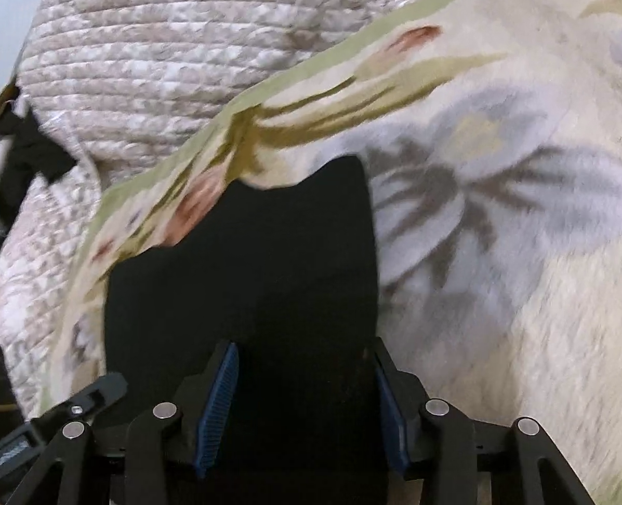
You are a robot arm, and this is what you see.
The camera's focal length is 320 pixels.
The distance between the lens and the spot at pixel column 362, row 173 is 160 mm.
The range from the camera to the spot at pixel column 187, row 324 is 157 mm.
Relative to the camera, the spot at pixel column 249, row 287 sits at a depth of 151 mm.
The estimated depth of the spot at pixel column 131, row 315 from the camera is 185 mm.
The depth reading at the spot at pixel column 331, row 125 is 229 mm.
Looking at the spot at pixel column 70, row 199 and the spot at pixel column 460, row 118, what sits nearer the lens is the spot at pixel column 460, row 118.
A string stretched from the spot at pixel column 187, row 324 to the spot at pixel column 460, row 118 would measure 187 mm.
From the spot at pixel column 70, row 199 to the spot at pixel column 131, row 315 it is 490 mm.
